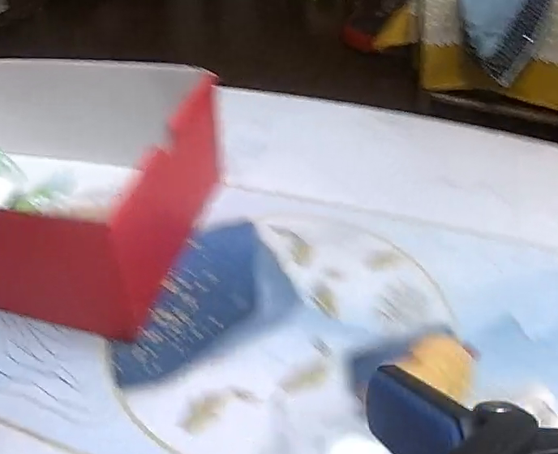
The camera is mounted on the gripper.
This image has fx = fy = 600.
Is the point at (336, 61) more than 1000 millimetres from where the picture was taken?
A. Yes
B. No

A

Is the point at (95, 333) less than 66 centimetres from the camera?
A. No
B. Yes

B

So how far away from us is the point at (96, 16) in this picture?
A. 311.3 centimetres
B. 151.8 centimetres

A

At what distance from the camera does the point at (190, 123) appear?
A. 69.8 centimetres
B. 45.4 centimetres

B

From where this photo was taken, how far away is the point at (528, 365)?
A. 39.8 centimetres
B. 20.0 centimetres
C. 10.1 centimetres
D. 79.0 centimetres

A

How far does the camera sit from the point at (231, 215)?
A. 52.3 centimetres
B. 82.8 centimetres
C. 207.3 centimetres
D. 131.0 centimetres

A

